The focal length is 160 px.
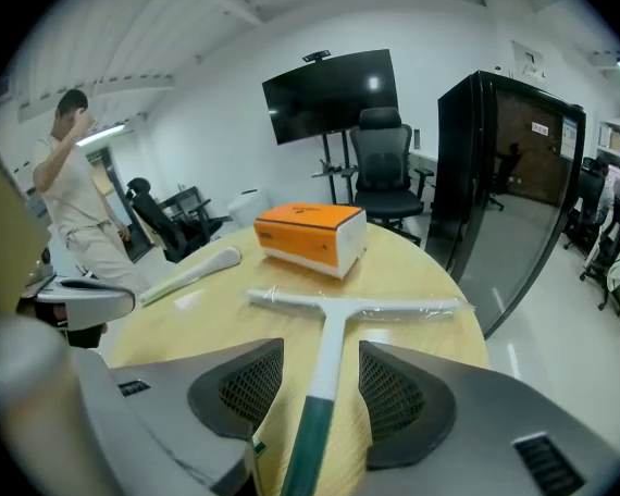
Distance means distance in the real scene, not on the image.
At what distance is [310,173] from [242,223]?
1690mm

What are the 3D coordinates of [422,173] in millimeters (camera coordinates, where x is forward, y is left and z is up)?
(1370, -1077, 752)

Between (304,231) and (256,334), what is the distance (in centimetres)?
17.4

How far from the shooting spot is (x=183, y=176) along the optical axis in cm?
421.6

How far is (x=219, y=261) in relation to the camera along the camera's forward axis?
364 millimetres

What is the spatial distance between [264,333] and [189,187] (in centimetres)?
583.8

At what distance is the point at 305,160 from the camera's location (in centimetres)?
310.9

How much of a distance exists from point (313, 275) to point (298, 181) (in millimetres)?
3399

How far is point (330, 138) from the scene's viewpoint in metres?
2.582

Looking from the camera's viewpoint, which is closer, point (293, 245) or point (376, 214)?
point (293, 245)

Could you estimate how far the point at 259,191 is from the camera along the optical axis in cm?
358.5

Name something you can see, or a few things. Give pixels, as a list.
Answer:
- handle [320, 400]

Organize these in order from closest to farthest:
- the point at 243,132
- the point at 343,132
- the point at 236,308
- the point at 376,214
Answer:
the point at 236,308 → the point at 376,214 → the point at 343,132 → the point at 243,132

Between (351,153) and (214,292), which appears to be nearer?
(214,292)

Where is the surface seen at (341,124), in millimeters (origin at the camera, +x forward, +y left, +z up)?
(2063, -414, 1747)

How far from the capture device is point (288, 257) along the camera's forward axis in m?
0.320

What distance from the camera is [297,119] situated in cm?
219.3

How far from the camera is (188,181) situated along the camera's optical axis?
4.252 m
